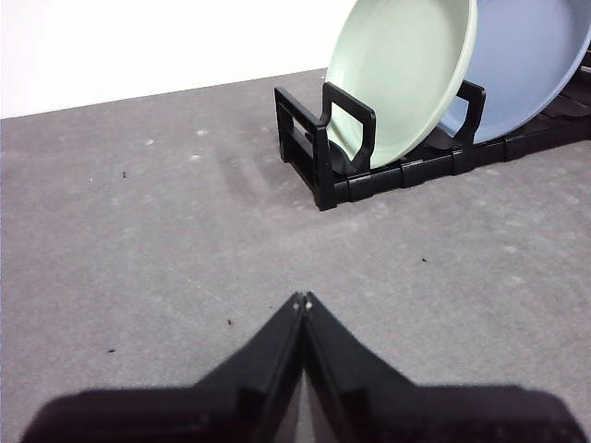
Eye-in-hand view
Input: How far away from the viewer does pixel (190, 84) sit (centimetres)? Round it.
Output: 69 cm
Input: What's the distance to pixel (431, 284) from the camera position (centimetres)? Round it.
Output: 29 cm
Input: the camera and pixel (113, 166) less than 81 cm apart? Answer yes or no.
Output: yes
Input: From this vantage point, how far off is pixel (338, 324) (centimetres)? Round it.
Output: 11 cm
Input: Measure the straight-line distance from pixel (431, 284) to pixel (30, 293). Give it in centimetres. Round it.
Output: 29 cm
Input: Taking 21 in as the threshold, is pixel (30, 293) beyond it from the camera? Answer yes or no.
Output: no
